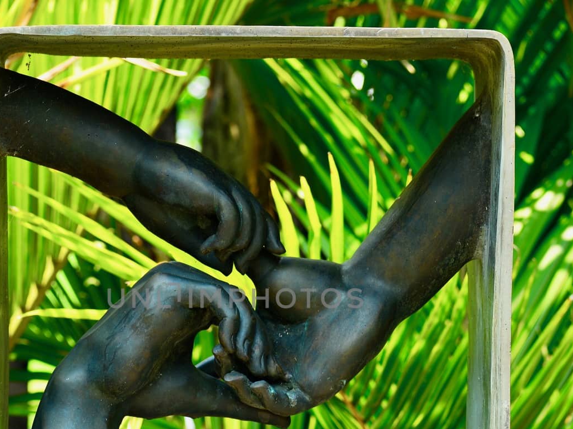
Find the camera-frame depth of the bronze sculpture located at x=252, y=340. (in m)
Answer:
1.527 m, roughly.
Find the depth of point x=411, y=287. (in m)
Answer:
1.601 m, roughly.
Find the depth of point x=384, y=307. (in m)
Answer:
1.588 m, roughly.
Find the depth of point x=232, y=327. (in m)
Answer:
1.515 m, roughly.
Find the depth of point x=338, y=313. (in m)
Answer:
1.589 m, roughly.
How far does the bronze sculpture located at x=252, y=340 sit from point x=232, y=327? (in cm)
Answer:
About 2.7 cm, straight-line.
